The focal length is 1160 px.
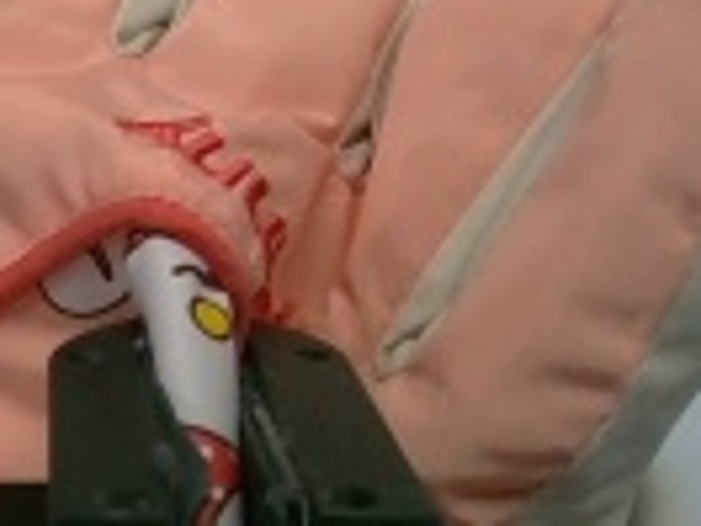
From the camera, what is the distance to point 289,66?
0.138 meters

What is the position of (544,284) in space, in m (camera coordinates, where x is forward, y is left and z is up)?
(0.112, -0.017, -0.002)

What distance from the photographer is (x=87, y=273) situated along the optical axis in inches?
4.83

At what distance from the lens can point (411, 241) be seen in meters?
0.134

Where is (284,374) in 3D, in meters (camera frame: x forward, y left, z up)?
(0.104, 0.006, -0.010)

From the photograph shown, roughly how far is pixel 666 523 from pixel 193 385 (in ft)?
0.509

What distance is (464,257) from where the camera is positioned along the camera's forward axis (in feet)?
0.414

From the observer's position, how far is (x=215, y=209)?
0.119m

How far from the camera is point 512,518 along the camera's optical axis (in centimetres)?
12.0

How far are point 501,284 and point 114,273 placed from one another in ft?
0.129

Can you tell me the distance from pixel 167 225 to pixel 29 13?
3.9 cm

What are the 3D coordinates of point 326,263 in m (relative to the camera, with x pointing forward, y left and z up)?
(0.142, 0.003, 0.000)

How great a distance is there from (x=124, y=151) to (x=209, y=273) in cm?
1.7

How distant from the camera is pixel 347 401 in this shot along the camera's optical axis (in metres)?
0.097

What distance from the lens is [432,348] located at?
4.82 inches

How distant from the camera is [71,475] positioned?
83mm

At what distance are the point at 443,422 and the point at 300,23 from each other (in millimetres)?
51
